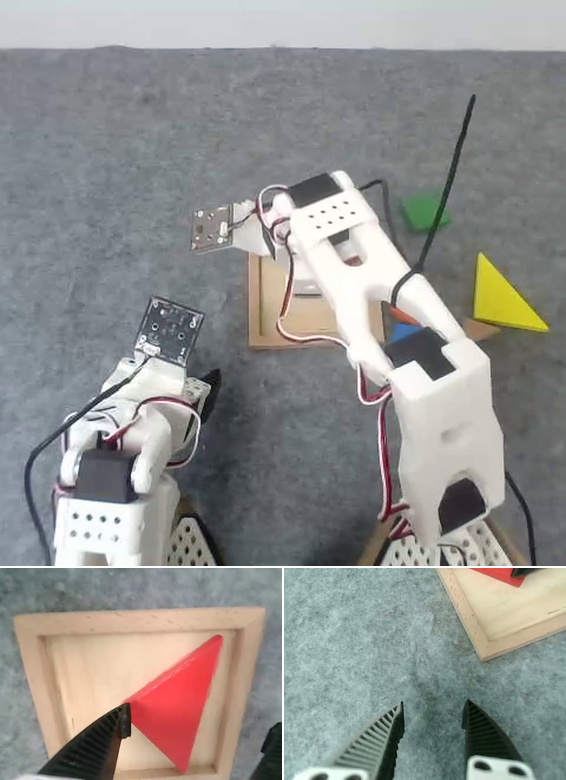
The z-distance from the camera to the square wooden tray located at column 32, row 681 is 4.7 inches.
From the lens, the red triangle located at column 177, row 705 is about 5.1 inches away.
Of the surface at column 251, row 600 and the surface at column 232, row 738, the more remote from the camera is the surface at column 232, row 738.
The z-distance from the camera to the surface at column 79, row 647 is 4.7 inches.
